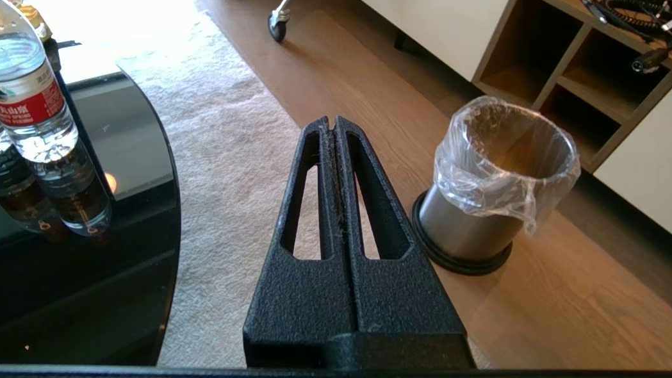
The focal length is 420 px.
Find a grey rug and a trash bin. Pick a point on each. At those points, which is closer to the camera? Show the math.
Grey rug: at (231, 127), depth: about 114.6 cm
Trash bin: at (507, 157), depth: about 85.5 cm
Compare the depths: 85.5 < 114.6
Closer to the camera: trash bin
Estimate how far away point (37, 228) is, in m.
0.407
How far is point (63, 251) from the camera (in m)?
0.393
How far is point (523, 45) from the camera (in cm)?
114.2
